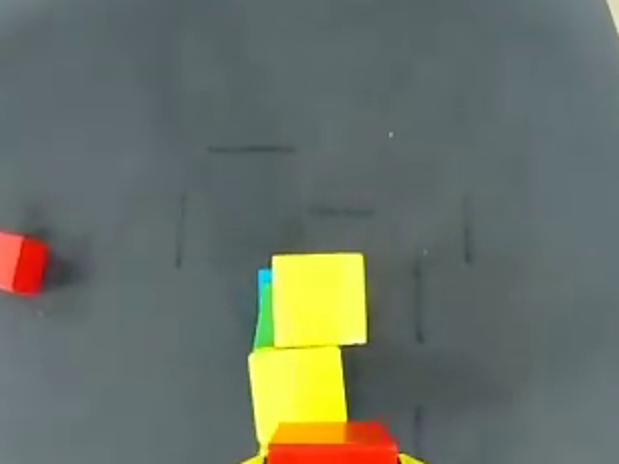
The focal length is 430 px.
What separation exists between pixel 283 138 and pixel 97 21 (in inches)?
6.94

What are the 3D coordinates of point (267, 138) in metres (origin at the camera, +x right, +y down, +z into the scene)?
(-0.024, -0.054, 0.240)

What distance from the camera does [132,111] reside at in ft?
0.791

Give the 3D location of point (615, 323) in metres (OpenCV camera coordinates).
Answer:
(0.203, 0.053, 0.226)

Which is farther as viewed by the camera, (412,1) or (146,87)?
(412,1)

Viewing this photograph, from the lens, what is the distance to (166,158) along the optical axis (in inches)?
9.25

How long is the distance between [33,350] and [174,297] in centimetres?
9.7

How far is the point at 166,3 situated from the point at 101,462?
299mm

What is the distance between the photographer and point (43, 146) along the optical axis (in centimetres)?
23.5

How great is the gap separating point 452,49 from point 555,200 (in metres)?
0.122

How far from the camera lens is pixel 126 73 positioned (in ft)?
0.812

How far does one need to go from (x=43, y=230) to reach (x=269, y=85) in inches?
6.31

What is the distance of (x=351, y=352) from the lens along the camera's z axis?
21.6 cm

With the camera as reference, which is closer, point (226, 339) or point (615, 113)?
point (226, 339)

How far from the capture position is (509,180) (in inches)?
9.55

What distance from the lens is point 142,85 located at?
24.6cm

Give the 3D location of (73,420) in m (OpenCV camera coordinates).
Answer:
(-0.138, 0.100, 0.199)

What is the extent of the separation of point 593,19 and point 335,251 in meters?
0.321

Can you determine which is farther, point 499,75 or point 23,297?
point 499,75

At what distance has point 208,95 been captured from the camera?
24.5 cm

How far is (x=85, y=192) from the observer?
229 millimetres
